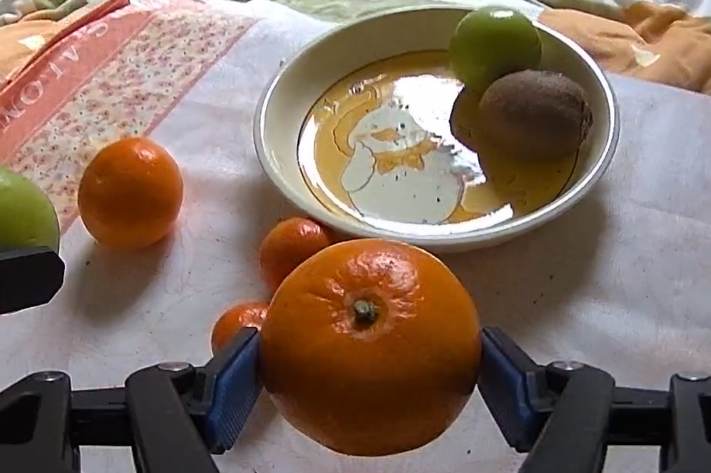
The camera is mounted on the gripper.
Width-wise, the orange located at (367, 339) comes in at 2 inches.
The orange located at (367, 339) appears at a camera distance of 5 inches.
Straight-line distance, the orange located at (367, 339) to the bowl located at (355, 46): 11 inches.
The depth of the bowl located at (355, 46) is 15 inches.
